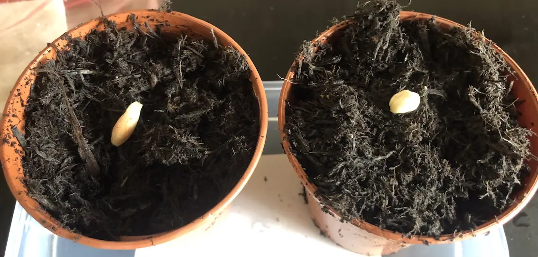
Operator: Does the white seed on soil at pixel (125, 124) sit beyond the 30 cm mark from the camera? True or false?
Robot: false
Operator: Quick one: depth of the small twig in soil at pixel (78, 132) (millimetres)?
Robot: 155 mm
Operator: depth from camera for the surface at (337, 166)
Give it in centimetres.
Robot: 14.9 cm
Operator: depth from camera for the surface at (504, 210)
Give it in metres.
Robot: 0.152 m
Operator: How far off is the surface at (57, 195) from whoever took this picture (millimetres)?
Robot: 153 mm
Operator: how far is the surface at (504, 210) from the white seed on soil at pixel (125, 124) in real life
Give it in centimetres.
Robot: 12.3 cm
